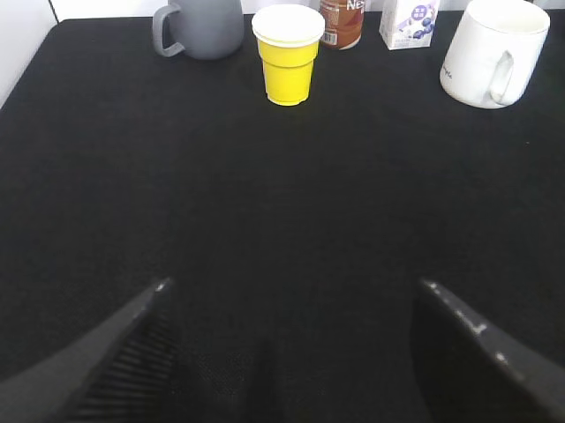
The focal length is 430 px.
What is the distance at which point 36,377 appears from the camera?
69mm

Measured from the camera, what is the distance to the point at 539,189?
1.268ft

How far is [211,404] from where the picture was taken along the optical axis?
0.27 m

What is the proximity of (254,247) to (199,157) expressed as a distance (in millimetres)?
119

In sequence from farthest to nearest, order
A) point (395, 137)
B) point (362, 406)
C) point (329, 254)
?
1. point (395, 137)
2. point (329, 254)
3. point (362, 406)

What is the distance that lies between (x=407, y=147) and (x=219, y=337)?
0.25 meters

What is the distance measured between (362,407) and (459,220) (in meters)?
0.18

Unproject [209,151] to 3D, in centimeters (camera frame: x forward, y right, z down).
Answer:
(42.2, -7.1, -4.5)

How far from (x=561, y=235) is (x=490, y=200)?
0.194ft

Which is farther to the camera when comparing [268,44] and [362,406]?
[268,44]

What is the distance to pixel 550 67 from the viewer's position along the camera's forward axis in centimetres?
51.6

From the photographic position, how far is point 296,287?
322mm

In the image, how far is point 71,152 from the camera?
1.383ft

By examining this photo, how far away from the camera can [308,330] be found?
0.30 metres

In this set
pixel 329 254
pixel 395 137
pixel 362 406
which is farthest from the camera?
pixel 395 137

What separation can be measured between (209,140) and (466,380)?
0.38 m

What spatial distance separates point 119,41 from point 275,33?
0.814 ft

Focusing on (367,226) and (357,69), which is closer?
(367,226)

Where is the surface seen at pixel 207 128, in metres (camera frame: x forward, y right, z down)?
(0.445, -0.076, -0.071)

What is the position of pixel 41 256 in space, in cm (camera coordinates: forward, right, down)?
(34.1, -18.8, 4.7)

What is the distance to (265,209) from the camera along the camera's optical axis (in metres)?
0.37

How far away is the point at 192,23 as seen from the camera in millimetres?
491

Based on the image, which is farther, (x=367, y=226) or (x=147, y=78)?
(x=147, y=78)
